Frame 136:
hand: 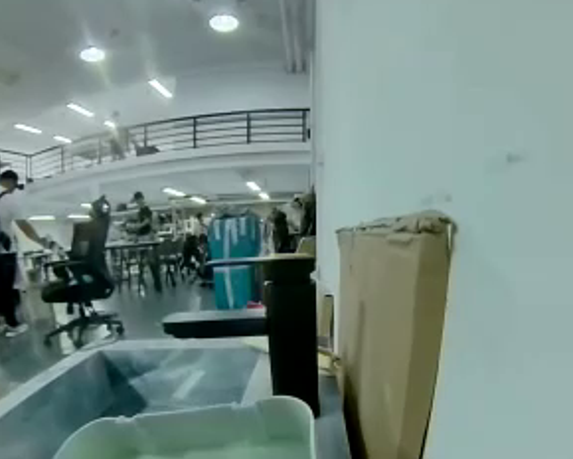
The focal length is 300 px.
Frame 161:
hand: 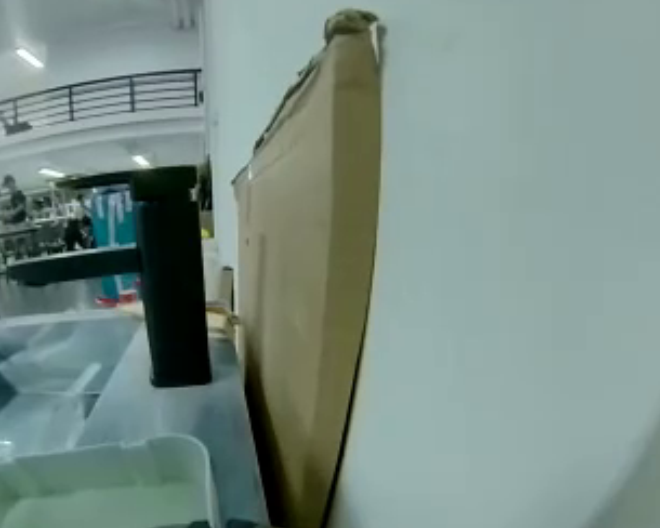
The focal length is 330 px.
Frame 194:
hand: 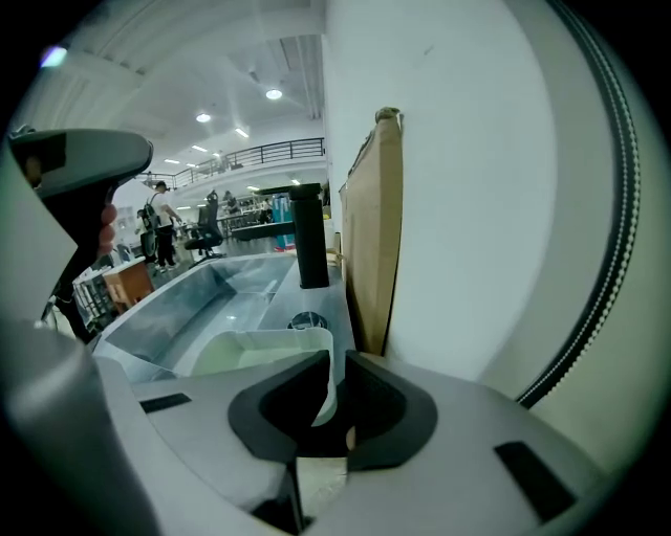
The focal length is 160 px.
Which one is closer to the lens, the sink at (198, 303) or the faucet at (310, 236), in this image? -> The faucet
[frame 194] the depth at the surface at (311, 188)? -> 220 mm
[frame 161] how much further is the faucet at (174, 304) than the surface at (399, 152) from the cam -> 126 mm
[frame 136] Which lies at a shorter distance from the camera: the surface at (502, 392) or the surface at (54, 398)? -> The surface at (502, 392)
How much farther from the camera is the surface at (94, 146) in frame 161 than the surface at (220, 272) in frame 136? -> 2801 mm
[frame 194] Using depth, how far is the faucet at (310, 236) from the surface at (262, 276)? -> 360 mm
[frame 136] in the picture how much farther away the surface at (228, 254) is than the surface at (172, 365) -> 2218 mm
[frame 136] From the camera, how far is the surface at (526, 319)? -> 72 mm
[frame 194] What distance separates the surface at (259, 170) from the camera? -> 5643 mm
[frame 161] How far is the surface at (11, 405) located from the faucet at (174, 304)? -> 431 mm
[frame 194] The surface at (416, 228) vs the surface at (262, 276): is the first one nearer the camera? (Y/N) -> Y
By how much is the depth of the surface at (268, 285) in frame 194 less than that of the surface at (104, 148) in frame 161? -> 5174 mm
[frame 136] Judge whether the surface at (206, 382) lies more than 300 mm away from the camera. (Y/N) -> Y
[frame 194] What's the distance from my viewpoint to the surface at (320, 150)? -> 5735 mm
